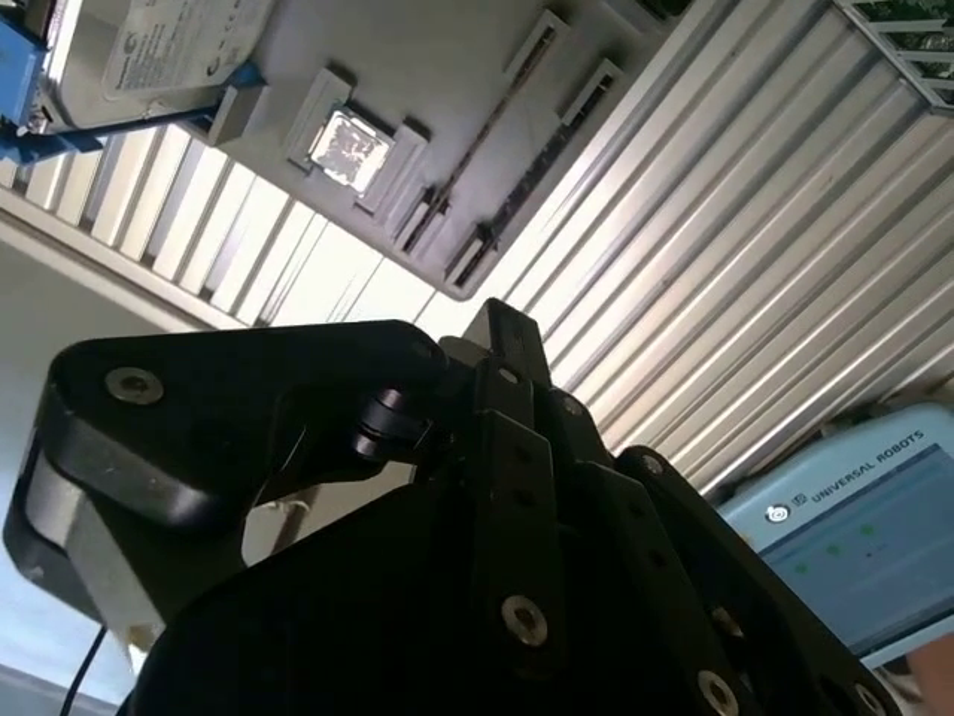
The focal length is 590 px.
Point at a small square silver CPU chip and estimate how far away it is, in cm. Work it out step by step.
Location: (349, 149)
Endpoints: (321, 133), (380, 169)
Size in pixels = sqrt((380 - 321)^2 + (169 - 133)^2) = 69 px
Real size ≈ 3.5 cm
Depth = focal length * real size / size in pixels = 590 * 3.5 / 69 = 29.9 cm
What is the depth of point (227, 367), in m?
0.086
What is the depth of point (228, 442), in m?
0.075
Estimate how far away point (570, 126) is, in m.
0.301
